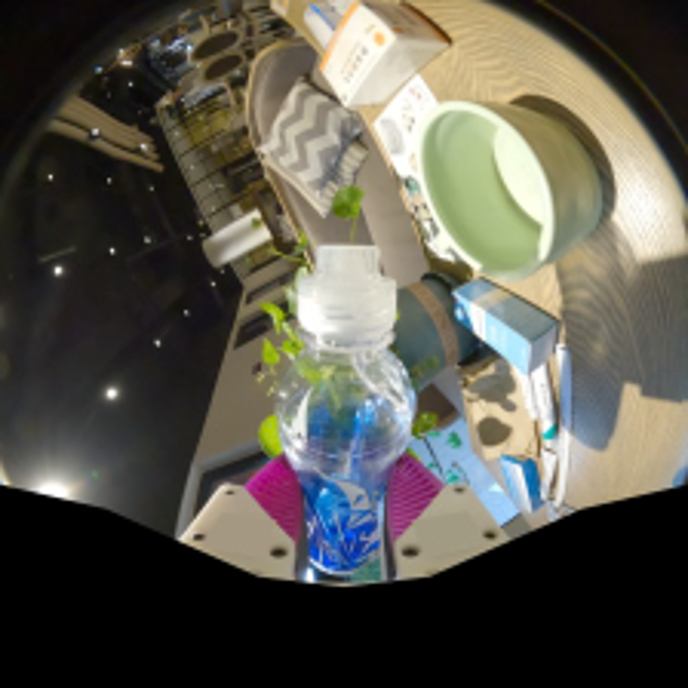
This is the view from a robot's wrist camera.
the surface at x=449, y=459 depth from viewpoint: 117.0 centimetres
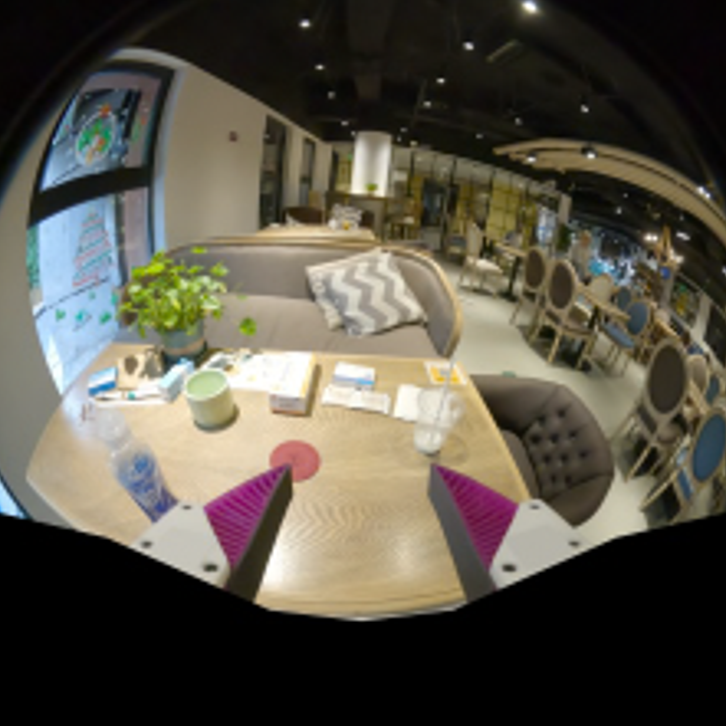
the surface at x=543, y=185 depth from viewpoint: 454.2 centimetres
